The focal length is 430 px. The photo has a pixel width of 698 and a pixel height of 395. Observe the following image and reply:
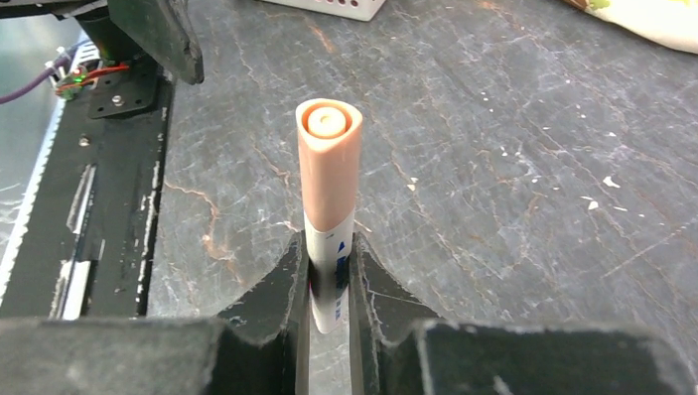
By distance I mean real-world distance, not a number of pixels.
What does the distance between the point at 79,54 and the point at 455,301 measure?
0.499m

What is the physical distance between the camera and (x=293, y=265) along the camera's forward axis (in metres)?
0.111

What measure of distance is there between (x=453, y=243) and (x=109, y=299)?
0.846 feet

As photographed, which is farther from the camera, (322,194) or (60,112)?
(60,112)

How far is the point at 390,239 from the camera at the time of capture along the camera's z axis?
31.5cm

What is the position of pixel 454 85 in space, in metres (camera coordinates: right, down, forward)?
(0.094, -0.101, 0.387)

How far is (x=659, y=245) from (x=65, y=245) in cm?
44.2

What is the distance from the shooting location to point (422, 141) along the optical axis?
1.176ft

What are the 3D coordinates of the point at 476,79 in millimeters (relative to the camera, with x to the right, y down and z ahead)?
(114, -106, 388)

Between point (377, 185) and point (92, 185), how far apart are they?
0.835 feet

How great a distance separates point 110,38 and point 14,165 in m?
0.156

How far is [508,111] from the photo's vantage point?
0.364 metres

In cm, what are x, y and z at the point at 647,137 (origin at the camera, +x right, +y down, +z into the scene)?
(22.9, -4.6, 33.3)

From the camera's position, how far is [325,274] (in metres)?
0.121

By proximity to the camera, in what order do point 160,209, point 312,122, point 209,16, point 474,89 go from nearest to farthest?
1. point 312,122
2. point 160,209
3. point 474,89
4. point 209,16

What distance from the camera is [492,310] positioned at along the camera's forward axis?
0.279 metres

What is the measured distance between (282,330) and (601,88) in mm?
387

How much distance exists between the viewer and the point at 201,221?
0.345m

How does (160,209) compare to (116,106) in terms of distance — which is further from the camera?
(116,106)

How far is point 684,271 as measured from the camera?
277 mm

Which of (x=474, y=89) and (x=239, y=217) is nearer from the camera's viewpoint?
(x=239, y=217)

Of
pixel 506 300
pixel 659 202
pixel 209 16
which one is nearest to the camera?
pixel 506 300

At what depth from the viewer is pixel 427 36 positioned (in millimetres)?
428
